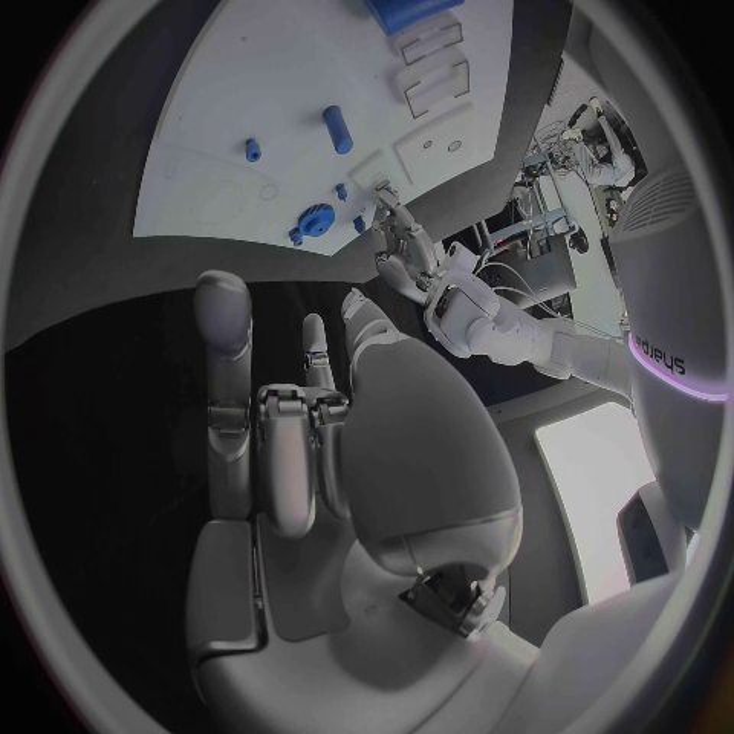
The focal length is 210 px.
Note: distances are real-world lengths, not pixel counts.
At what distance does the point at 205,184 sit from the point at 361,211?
0.871 ft

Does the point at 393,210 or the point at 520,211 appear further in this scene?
the point at 520,211

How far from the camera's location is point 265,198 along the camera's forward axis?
208mm

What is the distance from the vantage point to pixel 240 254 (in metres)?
0.296

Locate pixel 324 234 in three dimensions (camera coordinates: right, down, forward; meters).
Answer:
(-0.071, -0.205, 0.366)

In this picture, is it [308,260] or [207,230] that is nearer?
[207,230]

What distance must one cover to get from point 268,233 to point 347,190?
0.437 ft

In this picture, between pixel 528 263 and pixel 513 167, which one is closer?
pixel 513 167

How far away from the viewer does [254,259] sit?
333 millimetres

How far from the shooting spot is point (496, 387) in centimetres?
241.0

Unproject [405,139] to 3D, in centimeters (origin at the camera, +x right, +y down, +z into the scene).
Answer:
(5.6, -23.0, 19.7)

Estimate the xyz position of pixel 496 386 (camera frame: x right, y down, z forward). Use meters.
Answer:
(1.805, 0.211, 2.411)

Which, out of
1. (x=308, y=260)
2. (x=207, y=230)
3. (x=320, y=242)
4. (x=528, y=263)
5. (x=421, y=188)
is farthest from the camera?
(x=528, y=263)

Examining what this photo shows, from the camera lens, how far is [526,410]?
199.8 centimetres

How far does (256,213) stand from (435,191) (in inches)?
13.55

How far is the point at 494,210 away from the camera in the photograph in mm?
524

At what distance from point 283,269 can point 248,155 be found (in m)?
0.328

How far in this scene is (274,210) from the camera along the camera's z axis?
0.777 feet

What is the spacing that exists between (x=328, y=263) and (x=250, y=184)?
35.4cm

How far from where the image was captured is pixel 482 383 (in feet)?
8.215

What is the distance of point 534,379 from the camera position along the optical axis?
2.171 m

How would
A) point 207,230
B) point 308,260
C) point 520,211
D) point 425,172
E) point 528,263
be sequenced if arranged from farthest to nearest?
point 520,211 > point 528,263 > point 308,260 > point 425,172 > point 207,230

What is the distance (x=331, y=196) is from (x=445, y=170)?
204mm
